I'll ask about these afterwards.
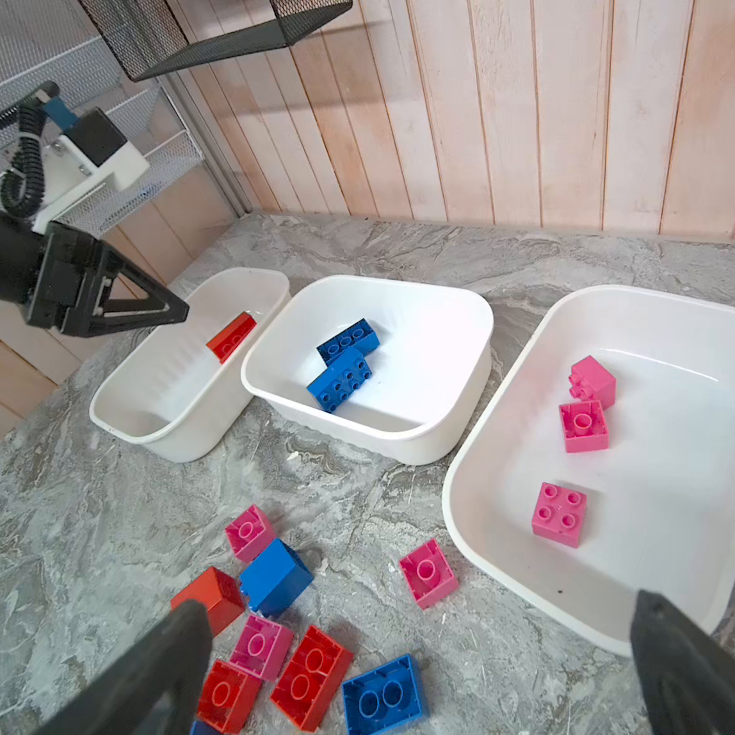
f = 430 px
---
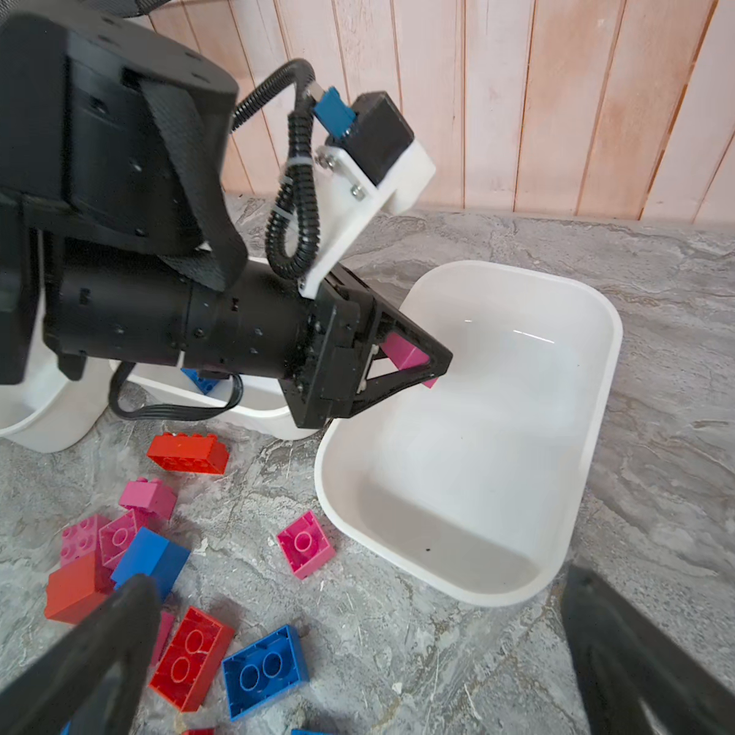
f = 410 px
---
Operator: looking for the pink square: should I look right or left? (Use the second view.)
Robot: left
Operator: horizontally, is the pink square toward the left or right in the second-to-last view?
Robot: right
